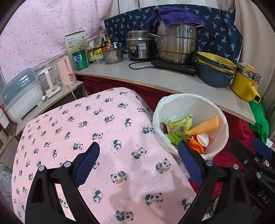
### How far away does the white bin located at (180, 107) sit from the point where this was shot, in meters? Leave out the unit.
0.398

### Need depth of the rice cooker located at (139, 46) from the camera. Answer in meters. Leave out the unit.
0.684

### how far away is the surface at (99, 69) from the camera in this shot
Answer in meters. Leave out the unit.
0.711

### How far off is the surface at (215, 129) from whoever took this picture, in meters? Leave out the unit.
0.298

### Give an estimate of the distance between the rice cooker located at (139, 46) and the pink panda cloth located at (102, 130). Answer in meters. Leave out the unit.
0.672

### how far away is the surface at (142, 113) from the camera in this shot
Answer in meters. Leave out the unit.
0.346

### Can you estimate how far the surface at (142, 113) is from the surface at (65, 158), in meters? Leave out the unit.
0.284

### Camera-to-pink panda cloth located at (102, 130) range, in meters? Leave out the unit.
0.312

